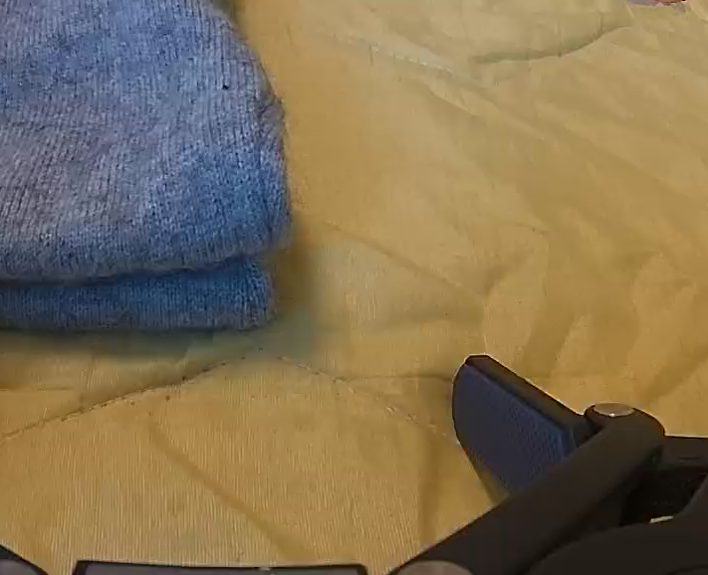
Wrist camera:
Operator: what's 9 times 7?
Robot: it's 63
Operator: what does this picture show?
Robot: it shows a folded blue-grey knit on a yellow quilted cloth, with a black gripper coming in from the lower right.
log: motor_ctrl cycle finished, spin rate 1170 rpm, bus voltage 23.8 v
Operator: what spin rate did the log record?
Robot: the log recorded a spin rate of 1170 rpm.
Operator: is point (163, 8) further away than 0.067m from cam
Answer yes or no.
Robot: yes
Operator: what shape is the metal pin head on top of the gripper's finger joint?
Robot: it's round, like a small flat disc.
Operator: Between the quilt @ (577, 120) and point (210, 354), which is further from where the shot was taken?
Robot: quilt @ (577, 120)
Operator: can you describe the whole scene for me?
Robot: a folded blue-grey knit item lies at the upper left on a yellow quilted cloth with stitched seams and soft wrinkles. parts of a dark gripper reach in from the bottom and lower right, including a finger with a textured pad. a small bit of something reddish just peeks in at the top right edge.
